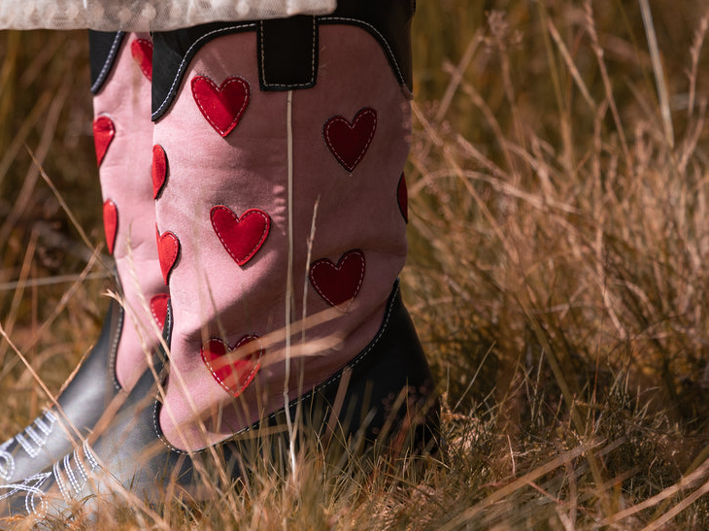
How far from the camera would you say the cowboy boot at pixel (262,258) is? -> roughly 94.4 cm
The spot at (470,393) is further than the black leather boot collar at pixel (299,35) by how much? -> roughly 18.7 cm
camera to the spot at (121,181) distance pls -> roughly 107.7 cm
For this image, determine the depth of the spot at (329,288). -> roughly 96.9 cm
